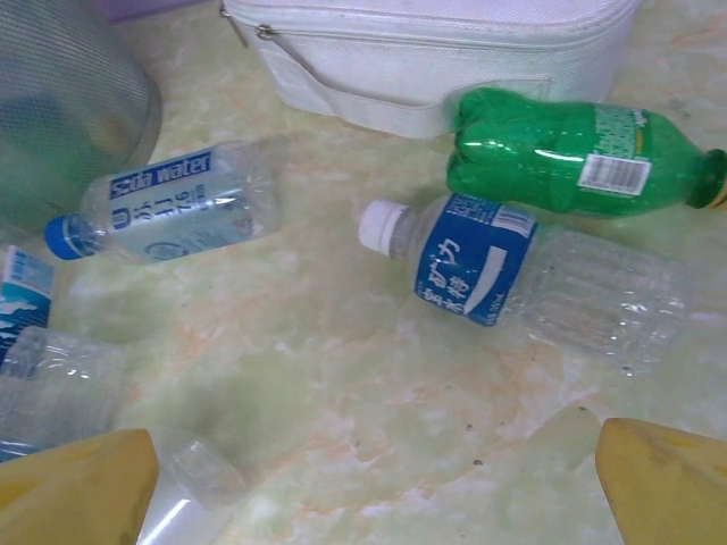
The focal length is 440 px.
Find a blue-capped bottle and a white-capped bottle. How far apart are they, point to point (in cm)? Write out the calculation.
Blue-capped bottle: pixel (170, 216), depth: about 27.7 cm
White-capped bottle: pixel (489, 267), depth: about 21.0 cm
Gap across the image: about 18.4 cm
Depth gap = 27.7 - 21.0 = 6.7 cm
Straight-line distance = sqrt(gap across the image^2 + depth gap^2) = sqrt(18.4^2 + 6.7^2) = 19.6 cm
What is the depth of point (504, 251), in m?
0.208
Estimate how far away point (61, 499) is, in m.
0.069
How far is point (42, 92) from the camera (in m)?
0.285
